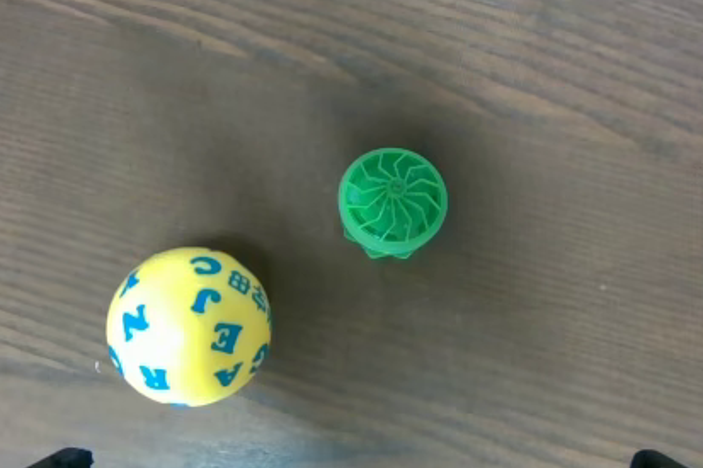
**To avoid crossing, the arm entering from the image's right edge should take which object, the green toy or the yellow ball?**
The green toy

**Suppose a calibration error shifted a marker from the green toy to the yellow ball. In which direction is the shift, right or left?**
Left

